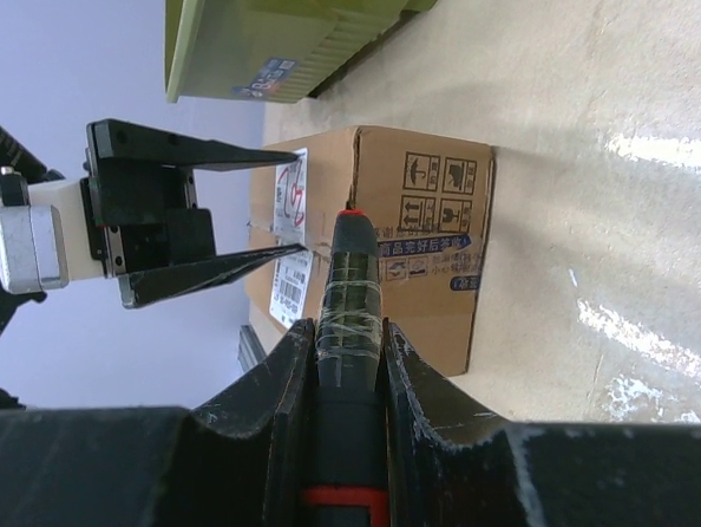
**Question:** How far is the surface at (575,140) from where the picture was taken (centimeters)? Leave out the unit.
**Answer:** 22.6

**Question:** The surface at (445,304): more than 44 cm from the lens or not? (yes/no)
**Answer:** No.

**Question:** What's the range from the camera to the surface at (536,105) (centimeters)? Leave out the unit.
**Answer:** 24.9

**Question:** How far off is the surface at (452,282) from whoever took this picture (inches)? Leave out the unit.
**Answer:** 11.0

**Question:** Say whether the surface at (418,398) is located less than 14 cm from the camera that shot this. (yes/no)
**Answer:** Yes.

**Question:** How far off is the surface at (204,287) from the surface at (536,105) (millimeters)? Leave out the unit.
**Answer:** 237

